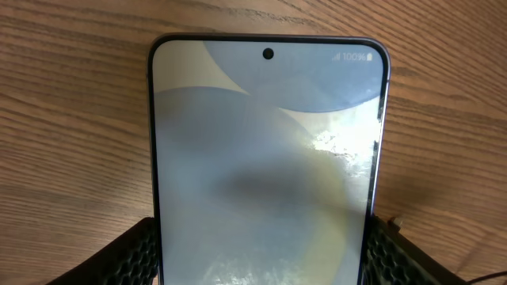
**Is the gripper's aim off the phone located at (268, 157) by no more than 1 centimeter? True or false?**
false

